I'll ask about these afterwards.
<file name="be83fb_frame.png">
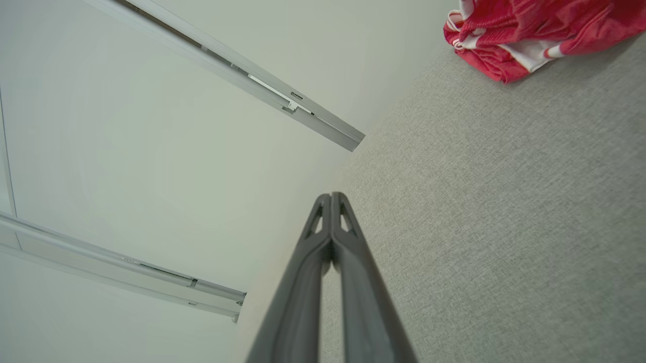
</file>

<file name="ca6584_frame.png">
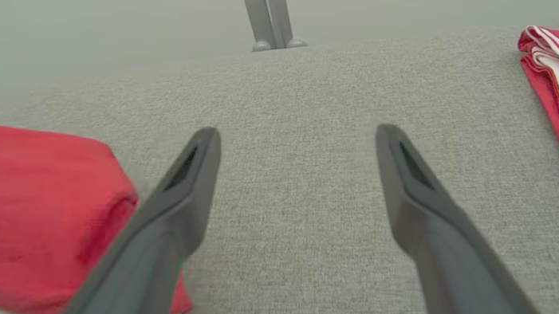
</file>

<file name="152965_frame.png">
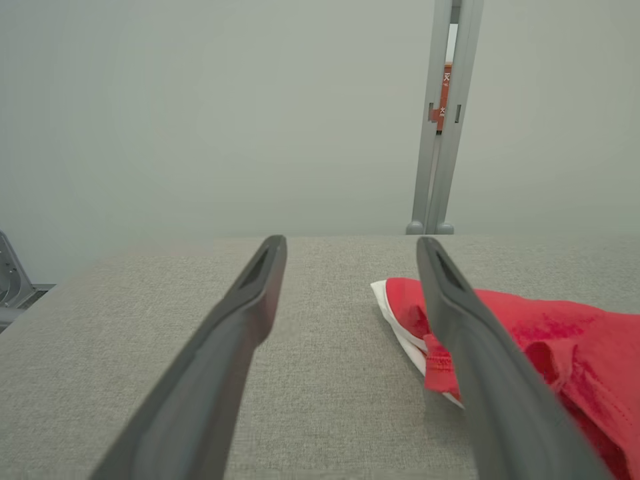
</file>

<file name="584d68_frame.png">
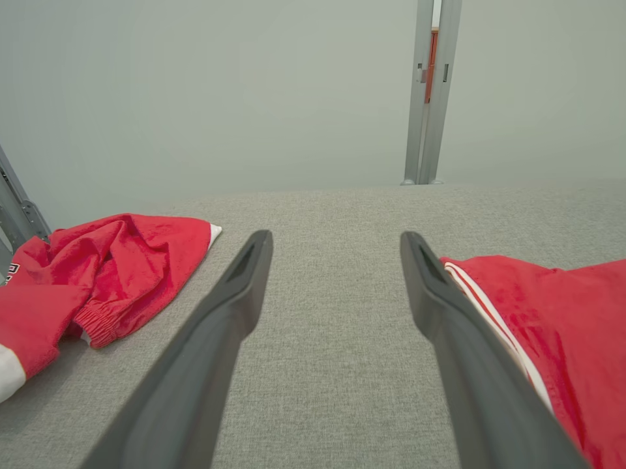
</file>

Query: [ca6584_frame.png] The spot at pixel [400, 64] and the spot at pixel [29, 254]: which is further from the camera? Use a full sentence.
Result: In terms of distance to the camera, between the spot at pixel [400, 64] and the spot at pixel [29, 254] the larger belongs to the spot at pixel [400, 64].
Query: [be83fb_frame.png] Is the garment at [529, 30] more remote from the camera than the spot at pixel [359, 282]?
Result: yes
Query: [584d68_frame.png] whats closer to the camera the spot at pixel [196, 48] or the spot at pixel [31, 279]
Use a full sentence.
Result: Between the spot at pixel [196, 48] and the spot at pixel [31, 279], the one closer to the camera is the spot at pixel [31, 279].
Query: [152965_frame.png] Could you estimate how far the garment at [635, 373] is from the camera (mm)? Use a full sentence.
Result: Looking through the camera, the garment at [635, 373] is about 161 mm away.
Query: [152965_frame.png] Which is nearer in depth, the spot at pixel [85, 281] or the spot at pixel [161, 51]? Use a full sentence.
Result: Of the spot at pixel [85, 281] and the spot at pixel [161, 51], the camera is closer to the spot at pixel [85, 281].
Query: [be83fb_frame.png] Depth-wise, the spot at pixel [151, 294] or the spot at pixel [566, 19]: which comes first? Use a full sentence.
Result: Checking the spot at pixel [151, 294] against the spot at pixel [566, 19], the one with less depth is the spot at pixel [566, 19].
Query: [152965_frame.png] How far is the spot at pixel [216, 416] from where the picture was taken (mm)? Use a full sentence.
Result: In camera coordinates, the spot at pixel [216, 416] has a depth of 62 mm.
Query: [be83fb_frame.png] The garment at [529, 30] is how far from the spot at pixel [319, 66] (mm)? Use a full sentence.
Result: Between the spot at pixel [319, 66] and the garment at [529, 30], the distance is 554 mm.
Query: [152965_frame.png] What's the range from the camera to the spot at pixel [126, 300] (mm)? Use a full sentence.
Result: The camera sees the spot at pixel [126, 300] at a depth of 342 mm.
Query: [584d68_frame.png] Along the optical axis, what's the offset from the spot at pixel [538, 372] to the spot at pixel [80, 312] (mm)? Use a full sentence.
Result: With the spot at pixel [538, 372] set to zero depth, the spot at pixel [80, 312] sits at 67 mm.
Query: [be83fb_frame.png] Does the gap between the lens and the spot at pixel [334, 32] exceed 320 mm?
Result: yes
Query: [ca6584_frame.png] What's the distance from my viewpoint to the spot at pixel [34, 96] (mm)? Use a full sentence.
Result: The spot at pixel [34, 96] has a depth from the camera of 456 mm.
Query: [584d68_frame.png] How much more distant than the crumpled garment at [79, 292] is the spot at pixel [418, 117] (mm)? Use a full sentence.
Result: Along the optical axis, the spot at pixel [418, 117] is offset behind the crumpled garment at [79, 292] by 432 mm.
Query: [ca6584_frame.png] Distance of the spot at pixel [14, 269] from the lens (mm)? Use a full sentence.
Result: The spot at pixel [14, 269] has a depth from the camera of 173 mm.
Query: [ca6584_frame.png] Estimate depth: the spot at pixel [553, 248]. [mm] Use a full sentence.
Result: The spot at pixel [553, 248] lies at roughly 199 mm from the camera.
